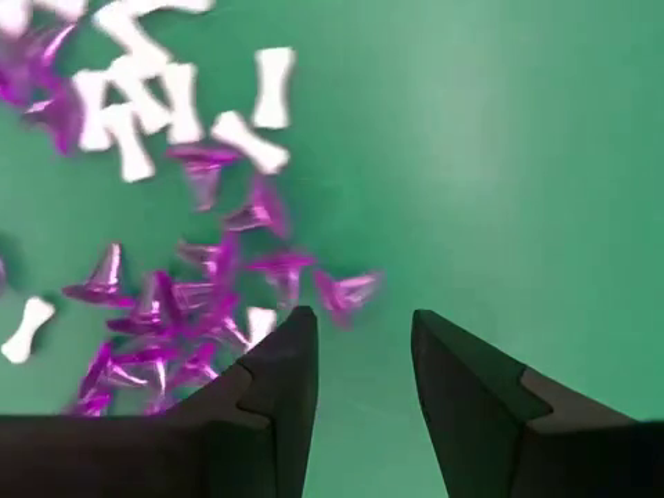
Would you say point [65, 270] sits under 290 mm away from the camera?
Yes
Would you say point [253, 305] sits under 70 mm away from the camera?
No
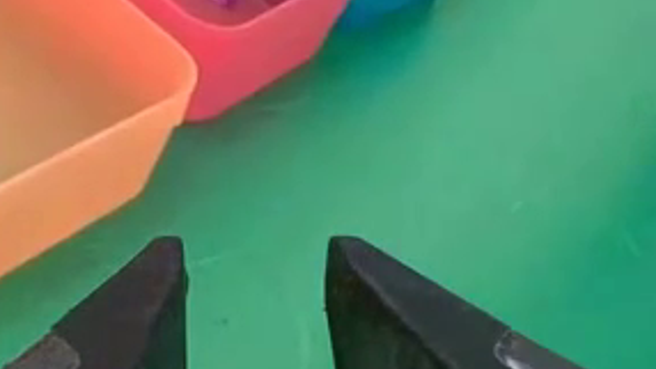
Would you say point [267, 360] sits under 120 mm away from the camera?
No
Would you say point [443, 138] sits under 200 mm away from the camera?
No
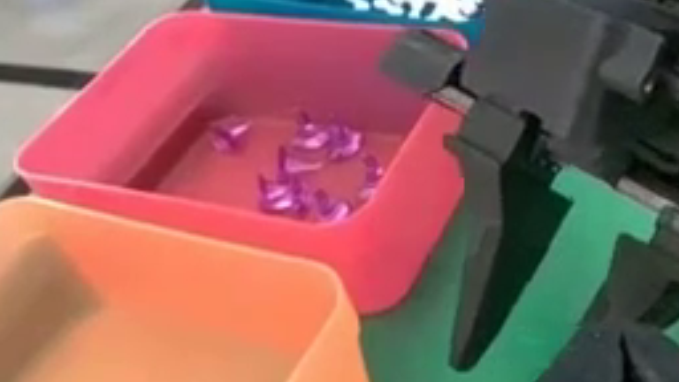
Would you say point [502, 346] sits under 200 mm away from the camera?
No
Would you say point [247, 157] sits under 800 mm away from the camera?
Yes
